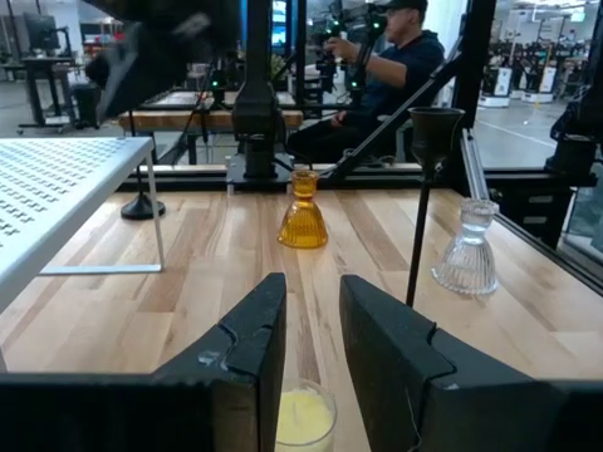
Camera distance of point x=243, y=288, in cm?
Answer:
43.1 cm
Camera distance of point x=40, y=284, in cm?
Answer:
42.4 cm
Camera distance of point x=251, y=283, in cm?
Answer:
44.4 cm
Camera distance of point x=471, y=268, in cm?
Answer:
45.4 cm
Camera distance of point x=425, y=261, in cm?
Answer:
50.4 cm
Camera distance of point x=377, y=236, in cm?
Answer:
56.2 cm
